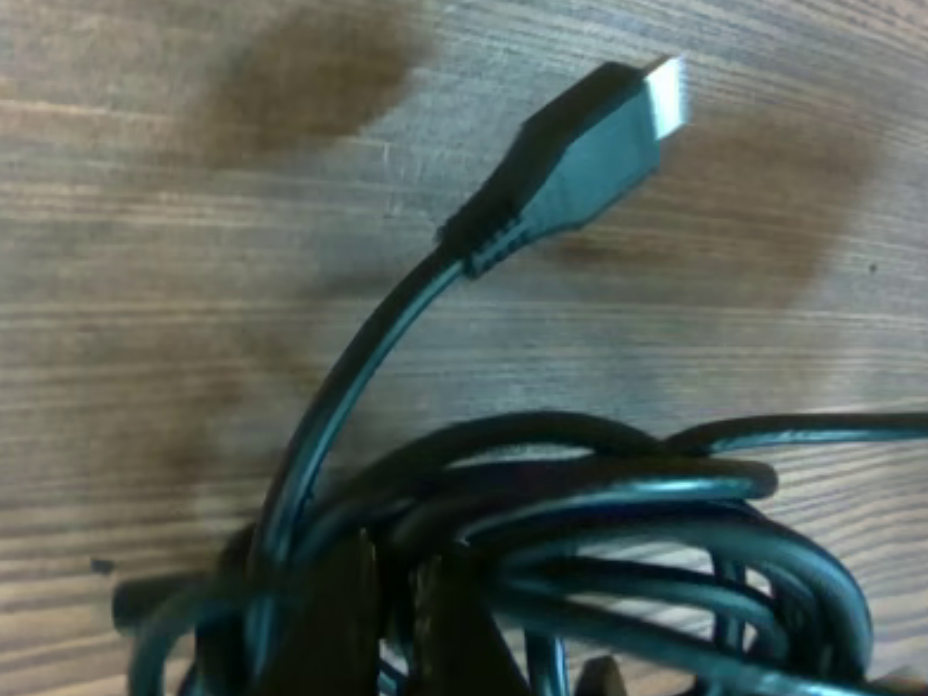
I need to center on the black plug. Shift left or right? Right.
Please report the up or down distance, in the wrist camera image, between the gripper's pointing line and the black plug. Measure in cm. Up: 4.0 centimetres.
Please estimate how far the black plug lies ahead of the gripper tips along its pointing axis. Measure in cm. About 5.0 centimetres.
